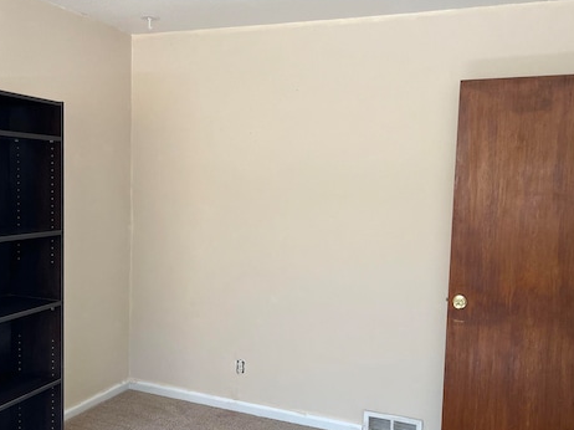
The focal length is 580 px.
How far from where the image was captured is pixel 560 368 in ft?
9.60

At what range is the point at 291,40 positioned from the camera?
352cm

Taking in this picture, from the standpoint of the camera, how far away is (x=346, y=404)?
138 inches

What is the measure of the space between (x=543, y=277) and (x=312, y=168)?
1381mm

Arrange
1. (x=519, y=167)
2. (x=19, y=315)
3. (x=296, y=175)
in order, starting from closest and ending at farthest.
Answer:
(x=19, y=315), (x=519, y=167), (x=296, y=175)

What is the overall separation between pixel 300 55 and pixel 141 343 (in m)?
2.21

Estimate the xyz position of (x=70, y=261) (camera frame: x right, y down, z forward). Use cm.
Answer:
(-131, 28, 346)

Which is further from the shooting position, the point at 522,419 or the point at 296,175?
the point at 296,175

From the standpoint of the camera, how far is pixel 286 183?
357 centimetres

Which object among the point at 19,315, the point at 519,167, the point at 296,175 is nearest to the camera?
the point at 19,315

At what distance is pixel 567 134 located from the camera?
289 centimetres

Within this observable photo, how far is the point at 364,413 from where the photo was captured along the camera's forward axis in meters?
3.46

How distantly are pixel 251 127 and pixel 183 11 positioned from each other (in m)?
0.77

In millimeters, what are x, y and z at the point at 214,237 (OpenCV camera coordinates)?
(-474, 150, 3780)

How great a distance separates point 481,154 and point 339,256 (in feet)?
3.20

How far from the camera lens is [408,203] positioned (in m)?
3.31

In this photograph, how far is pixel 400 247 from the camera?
3334 mm

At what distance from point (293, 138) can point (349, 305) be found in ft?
3.44

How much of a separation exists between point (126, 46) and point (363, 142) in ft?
5.68

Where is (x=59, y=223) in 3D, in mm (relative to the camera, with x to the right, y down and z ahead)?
(-1038, 37, 2615)

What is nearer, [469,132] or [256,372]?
[469,132]

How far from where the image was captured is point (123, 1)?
314 cm

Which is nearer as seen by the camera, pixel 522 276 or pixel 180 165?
pixel 522 276
